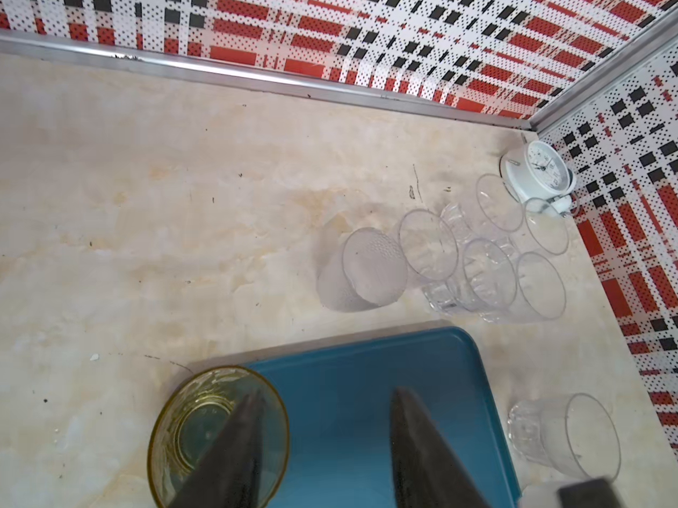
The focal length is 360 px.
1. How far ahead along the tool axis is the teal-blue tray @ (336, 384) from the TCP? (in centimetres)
approx. 21.1cm
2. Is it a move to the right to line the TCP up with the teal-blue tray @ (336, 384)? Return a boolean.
true
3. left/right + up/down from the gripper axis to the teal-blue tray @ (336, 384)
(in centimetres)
1.2cm to the right; 25.8cm down
